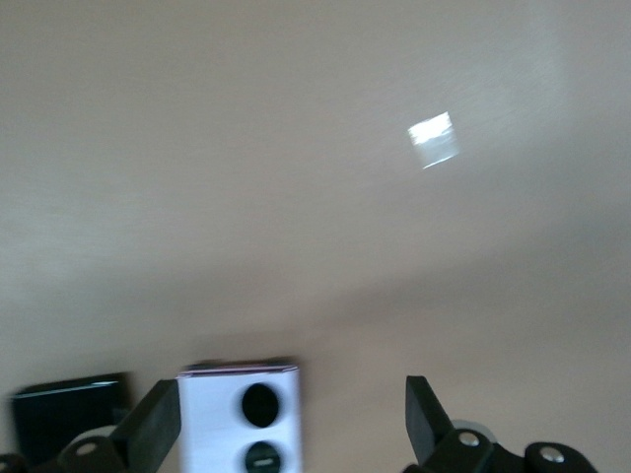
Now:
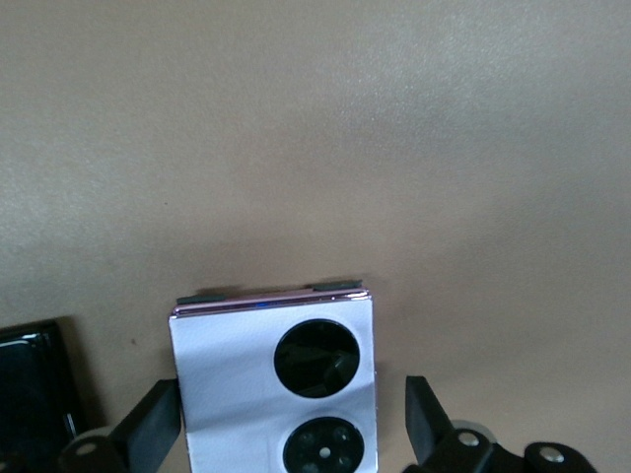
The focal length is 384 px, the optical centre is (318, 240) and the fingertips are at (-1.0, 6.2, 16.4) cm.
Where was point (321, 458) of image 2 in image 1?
[263, 464]
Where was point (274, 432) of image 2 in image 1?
[236, 446]
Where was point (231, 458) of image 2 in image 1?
[209, 461]
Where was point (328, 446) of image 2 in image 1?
[270, 457]
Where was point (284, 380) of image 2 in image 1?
[242, 416]
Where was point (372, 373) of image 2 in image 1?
[292, 416]
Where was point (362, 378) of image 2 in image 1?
[286, 419]
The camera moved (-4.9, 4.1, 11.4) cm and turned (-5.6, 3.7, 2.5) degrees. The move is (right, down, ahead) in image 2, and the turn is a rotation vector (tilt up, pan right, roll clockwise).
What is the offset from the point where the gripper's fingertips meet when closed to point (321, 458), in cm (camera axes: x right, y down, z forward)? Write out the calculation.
Same point in image 1: (263, 464)
Lens distortion: small
Corrected for the turn = (263, 464) rotated by (5.6, -3.7, -2.5) degrees = (250, 421)
Parallax in x = 250 - 321 = -71 px
Pixels from centre = 250 - 318 = -68 px
Depth = (focal length × move right - pixels from centre × move ahead) / parallax = (384 × (-4.9) - (-68) × 11.4) / (-71) = (-1881.6 - (-775.2)) / (-71) = -1106.4 / (-71) = 15.6 cm
Right of the camera = (x - centre x) × depth / focal length = (321 - 318) × 15.6 / 384 = 0.1 cm
Down from the camera = (y - centre y) × depth / focal length = (458 - 240) × 15.6 / 384 = 8.9 cm
Offset = (right, down, depth) - fingertips = (0.1, 8.9, 15.6) - (-1.0, 6.2, 16.4) = (1.1, 2.7, -0.8) cm
Between the fingers? no
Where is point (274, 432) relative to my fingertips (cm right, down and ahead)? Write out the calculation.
Same point in image 1: (236, 446)
Lens distortion: small
Corrected for the turn = (236, 446) rotated by (5.6, -3.7, -2.5) degrees = (222, 406)
Parallax in x = 222 - 274 = -52 px
Pixels from centre = 222 - 318 = -96 px
Depth = (focal length × move right - pixels from centre × move ahead) / parallax = (384 × (-4.9) - (-96) × 11.4) / (-52) = (-1881.6 - (-1094.4)) / (-52) = -787.2 / (-52) = 15.1 cm
Right of the camera = (x - centre x) × depth / focal length = (274 - 318) × 15.1 / 384 = -1.7 cm
Down from the camera = (y - centre y) × depth / focal length = (432 - 240) × 15.1 / 384 = 7.5 cm
Offset = (right, down, depth) - fingertips = (-1.7, 7.5, 15.1) - (-1.0, 6.2, 16.4) = (-0.7, 1.3, -1.3) cm
Between the fingers? maybe
